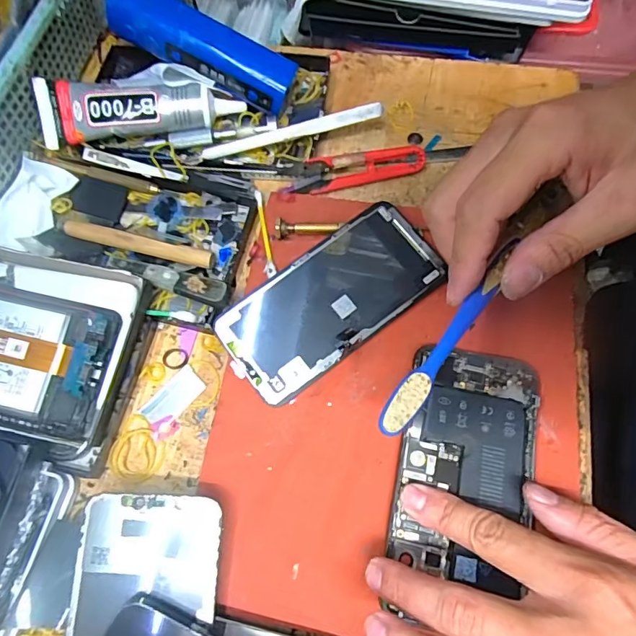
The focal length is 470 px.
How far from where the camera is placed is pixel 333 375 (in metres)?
0.28

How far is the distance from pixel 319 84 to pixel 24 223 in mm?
230

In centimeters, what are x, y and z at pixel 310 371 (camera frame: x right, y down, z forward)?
(-0.4, 3.2, 28.0)

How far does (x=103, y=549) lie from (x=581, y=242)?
269 millimetres

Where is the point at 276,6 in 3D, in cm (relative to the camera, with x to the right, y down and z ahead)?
(-4.6, -34.8, 52.8)

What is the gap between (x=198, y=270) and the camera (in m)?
0.31

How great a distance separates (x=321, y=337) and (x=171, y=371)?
0.312 ft

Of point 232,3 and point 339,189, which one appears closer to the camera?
point 339,189

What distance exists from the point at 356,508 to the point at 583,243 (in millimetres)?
173

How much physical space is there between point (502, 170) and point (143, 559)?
0.807 feet

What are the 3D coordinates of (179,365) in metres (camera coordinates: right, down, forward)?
(-0.086, 0.029, 0.292)

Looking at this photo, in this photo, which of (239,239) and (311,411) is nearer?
(311,411)

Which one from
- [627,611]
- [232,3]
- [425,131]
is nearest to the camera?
[627,611]

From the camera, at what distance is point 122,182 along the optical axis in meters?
0.32

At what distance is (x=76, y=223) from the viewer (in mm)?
306

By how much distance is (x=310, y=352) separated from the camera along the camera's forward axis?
0.28 m

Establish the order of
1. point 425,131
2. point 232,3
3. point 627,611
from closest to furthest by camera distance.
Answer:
point 627,611 < point 425,131 < point 232,3

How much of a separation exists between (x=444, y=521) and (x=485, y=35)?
36.2cm

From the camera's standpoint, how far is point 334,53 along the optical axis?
1.231 ft

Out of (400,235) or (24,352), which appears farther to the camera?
(400,235)

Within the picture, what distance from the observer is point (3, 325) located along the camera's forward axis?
26.4 centimetres

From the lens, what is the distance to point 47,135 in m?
0.33

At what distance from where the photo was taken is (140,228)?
0.32 m
